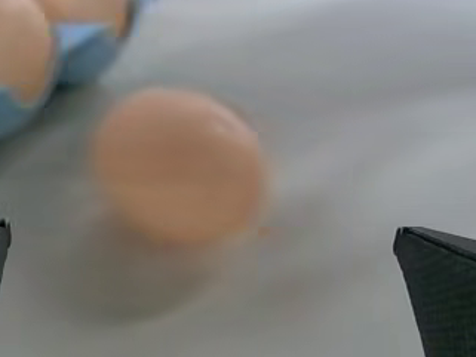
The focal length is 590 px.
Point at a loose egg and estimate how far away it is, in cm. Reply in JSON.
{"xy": [178, 166], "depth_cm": 13.6}
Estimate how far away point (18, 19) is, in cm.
16.2
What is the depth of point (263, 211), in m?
0.17
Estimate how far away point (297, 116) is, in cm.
20.2
